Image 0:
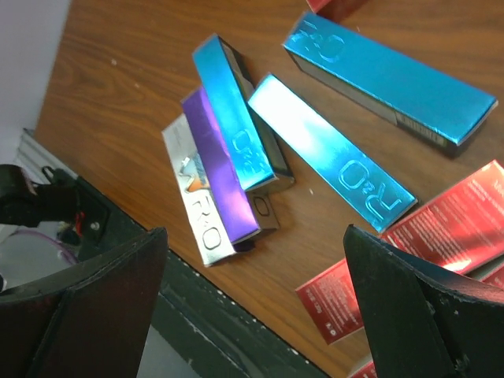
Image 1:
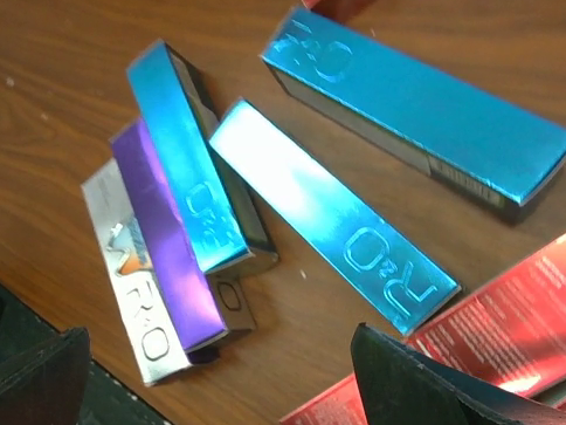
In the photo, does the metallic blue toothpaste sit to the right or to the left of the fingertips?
right
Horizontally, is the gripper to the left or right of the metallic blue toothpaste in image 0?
left
